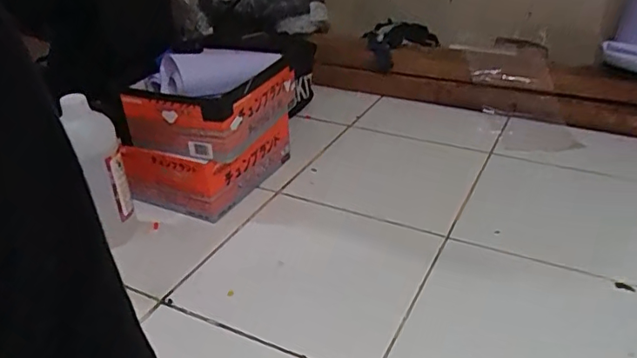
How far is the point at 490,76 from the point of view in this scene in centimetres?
120.6

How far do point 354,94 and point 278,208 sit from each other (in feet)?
1.836

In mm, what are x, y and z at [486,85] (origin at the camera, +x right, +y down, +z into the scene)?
(376, -210, 1218)

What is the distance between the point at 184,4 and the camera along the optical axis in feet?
3.787

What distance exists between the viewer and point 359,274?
0.759 metres

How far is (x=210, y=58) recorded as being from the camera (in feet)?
3.154

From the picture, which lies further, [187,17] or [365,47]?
[365,47]

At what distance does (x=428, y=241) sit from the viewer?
85.0cm

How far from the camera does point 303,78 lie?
1230 mm

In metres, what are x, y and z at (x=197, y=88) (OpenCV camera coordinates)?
(-0.198, -0.149, 0.891)

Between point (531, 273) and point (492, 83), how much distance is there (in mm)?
556

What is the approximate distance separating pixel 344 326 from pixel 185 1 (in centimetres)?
80.3

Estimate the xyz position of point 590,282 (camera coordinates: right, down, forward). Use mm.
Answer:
(377, 144, 751)

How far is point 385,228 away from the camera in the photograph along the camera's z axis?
881mm

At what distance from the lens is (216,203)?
87.5 cm

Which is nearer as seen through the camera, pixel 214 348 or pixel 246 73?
pixel 214 348

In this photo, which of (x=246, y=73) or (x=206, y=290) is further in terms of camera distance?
(x=246, y=73)

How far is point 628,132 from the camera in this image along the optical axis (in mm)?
1108

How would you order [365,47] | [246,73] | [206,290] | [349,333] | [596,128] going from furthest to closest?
1. [365,47]
2. [596,128]
3. [246,73]
4. [206,290]
5. [349,333]

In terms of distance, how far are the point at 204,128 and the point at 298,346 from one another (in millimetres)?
348

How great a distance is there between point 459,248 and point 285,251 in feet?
0.870

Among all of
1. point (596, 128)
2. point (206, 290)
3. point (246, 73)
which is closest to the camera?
point (206, 290)

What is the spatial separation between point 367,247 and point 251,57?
40.2 cm
